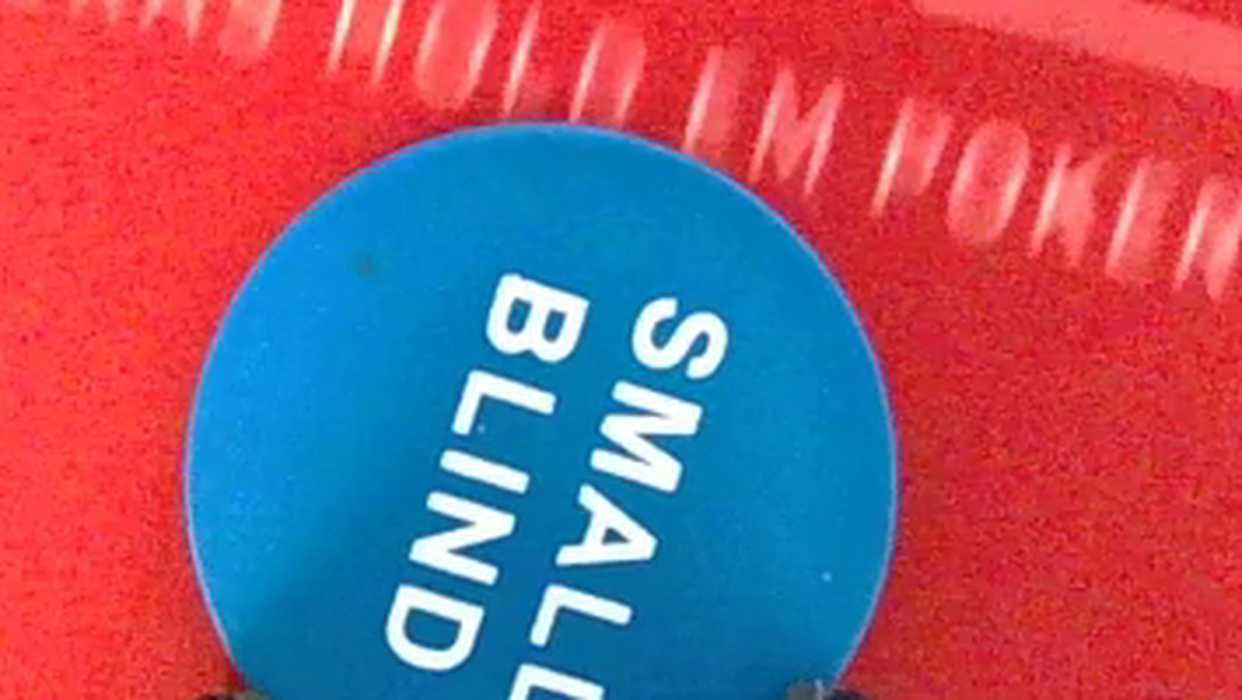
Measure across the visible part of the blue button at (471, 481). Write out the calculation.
Physical size: about 4.5 cm
Endpoints: (187, 481), (893, 481)
Size in the image = 893 - 187 = 706 px
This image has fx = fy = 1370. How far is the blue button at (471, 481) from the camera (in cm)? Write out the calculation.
Distance from the camera = focal length * physical size / size in the image = 1370 * 4.5 / 706 = 8.7 cm
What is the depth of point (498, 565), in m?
0.087
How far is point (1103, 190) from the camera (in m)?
0.094
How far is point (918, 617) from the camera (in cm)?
9.5
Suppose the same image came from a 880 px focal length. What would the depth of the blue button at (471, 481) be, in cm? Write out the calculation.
Distance from the camera = focal length * physical size / size in the image = 880 * 4.5 / 706 = 5.6 cm
